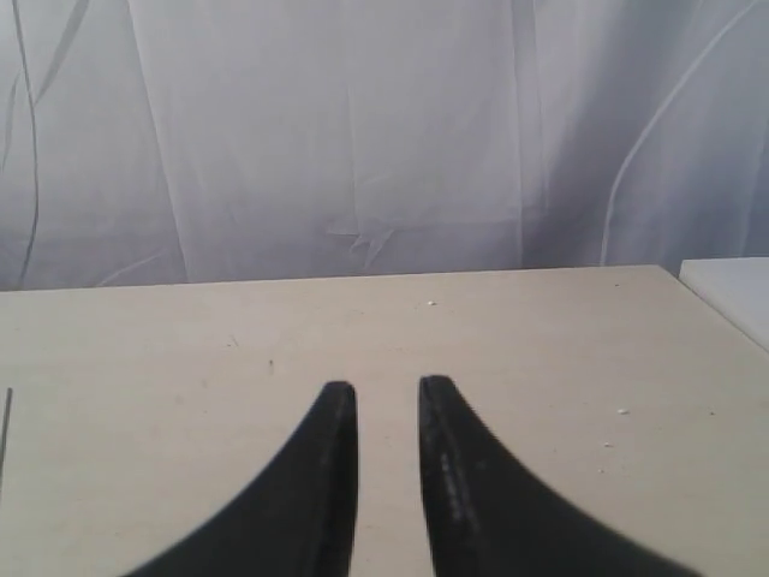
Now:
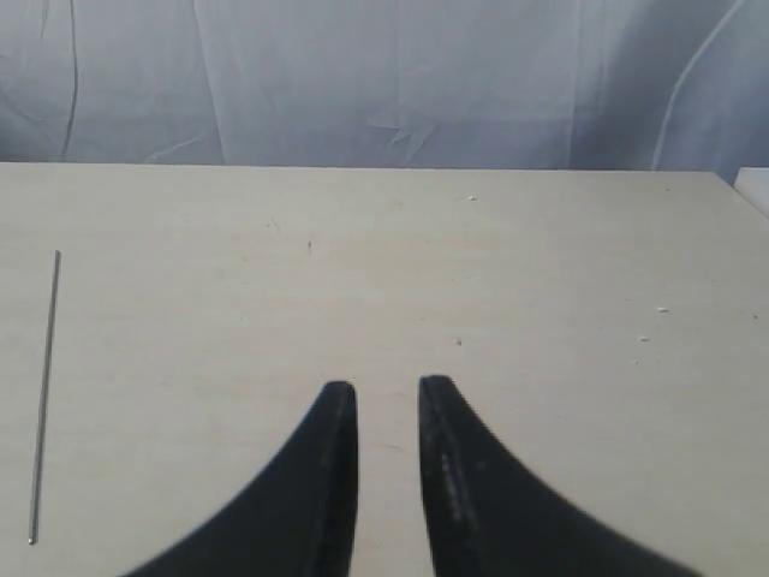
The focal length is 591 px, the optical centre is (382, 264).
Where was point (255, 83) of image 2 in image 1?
[216, 199]
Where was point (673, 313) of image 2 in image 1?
[632, 414]
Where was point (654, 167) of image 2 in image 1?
[602, 263]
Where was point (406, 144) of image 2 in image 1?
[366, 250]
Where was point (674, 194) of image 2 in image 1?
[623, 289]
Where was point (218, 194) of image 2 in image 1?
[178, 312]
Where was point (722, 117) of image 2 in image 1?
[660, 212]
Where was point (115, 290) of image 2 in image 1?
[70, 425]
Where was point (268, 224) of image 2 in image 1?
[229, 342]
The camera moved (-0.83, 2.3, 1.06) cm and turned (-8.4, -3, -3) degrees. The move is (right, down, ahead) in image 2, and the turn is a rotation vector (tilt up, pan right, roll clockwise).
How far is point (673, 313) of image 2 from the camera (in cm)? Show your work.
In image 1: (632, 414)
Lens distortion: small
Without the rotation = (632, 414) rotated by (8.4, 3, 3) degrees = (656, 340)
Disparity in y = 340 - 313 = 27 px
Pixels from centre = 340 - 264 = 76 px
Depth = (focal length · move down - pixels from centre · move ahead) / disparity = (591 · 2.3 - 76 · 1.06) / 27 = (1359.3 - 80.56) / 27 = 1278.74 / 27 = 47.4 cm
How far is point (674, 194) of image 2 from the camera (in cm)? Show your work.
In image 1: (623, 289)
Lens distortion: small
Without the rotation = (623, 289) rotated by (8.4, 3, 3) degrees = (661, 215)
Disparity in y = 215 - 194 = 21 px
Pixels from centre = 215 - 264 = -49 px
Depth = (focal length · move down - pixels from centre · move ahead) / disparity = (591 · 2.3 - (-49) · 1.06) / 21 = (1359.3 - (-51.94)) / 21 = 1411.24 / 21 = 67.2 cm
